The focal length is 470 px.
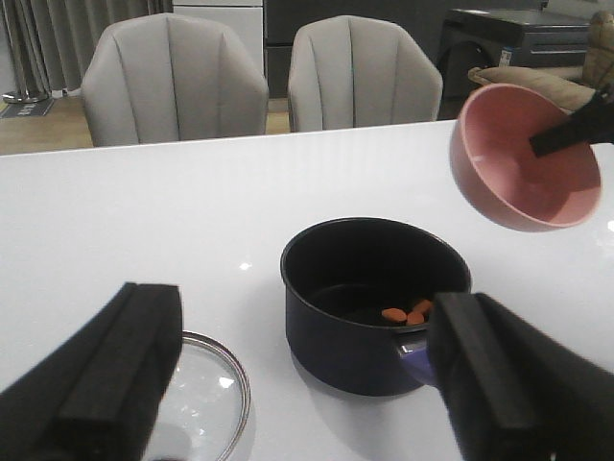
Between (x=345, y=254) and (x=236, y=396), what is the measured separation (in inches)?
7.14

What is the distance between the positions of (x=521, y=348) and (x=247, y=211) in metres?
0.612

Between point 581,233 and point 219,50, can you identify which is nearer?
point 581,233

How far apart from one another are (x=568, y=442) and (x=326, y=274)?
0.444 metres

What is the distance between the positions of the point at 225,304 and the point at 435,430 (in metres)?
0.238

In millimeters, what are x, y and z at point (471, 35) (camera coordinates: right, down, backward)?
(752, -800, -2178)

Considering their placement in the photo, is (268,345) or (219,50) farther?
(219,50)

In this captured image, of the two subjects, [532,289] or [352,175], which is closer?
[532,289]

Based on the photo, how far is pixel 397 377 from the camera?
39.1 centimetres

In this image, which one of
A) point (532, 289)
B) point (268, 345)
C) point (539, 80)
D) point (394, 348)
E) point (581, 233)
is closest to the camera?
point (394, 348)

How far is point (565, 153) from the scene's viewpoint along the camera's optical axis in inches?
16.36

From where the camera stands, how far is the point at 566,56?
6.503 feet

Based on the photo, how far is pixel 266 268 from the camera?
561mm

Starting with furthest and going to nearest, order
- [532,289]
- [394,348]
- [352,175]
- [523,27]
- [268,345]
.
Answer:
1. [523,27]
2. [352,175]
3. [532,289]
4. [268,345]
5. [394,348]

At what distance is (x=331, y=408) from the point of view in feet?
1.299

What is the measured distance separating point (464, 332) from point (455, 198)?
0.678 meters

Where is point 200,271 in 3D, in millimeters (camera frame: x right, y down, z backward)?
(-126, 73, -555)

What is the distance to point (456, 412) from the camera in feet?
0.305

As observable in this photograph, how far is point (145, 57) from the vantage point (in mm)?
1266

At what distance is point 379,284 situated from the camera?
51.4 cm

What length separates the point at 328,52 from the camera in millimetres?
1378

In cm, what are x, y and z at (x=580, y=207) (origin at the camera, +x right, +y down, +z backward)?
(22.3, -0.1, -38.8)

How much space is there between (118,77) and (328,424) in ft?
3.637
